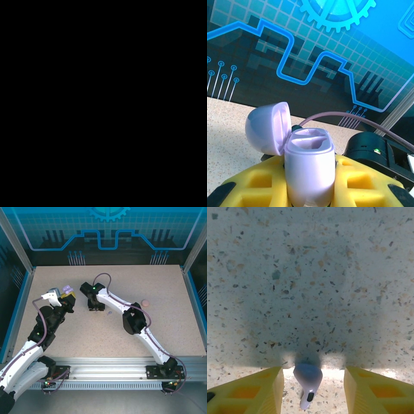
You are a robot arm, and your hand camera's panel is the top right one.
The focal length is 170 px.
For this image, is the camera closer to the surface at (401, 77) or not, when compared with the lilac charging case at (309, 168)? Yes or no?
no
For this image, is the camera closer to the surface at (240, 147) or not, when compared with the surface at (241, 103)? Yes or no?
yes
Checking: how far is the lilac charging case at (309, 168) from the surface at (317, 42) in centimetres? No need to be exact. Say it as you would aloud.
fifty-five centimetres
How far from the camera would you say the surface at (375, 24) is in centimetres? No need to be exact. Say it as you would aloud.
fifty-nine centimetres
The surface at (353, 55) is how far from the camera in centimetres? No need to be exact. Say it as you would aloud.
sixty-three centimetres
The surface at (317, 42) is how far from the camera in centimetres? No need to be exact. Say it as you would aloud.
fifty-six centimetres
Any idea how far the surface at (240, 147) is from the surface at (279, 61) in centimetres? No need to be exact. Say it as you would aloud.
thirty centimetres
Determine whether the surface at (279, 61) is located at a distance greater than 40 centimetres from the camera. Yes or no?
yes
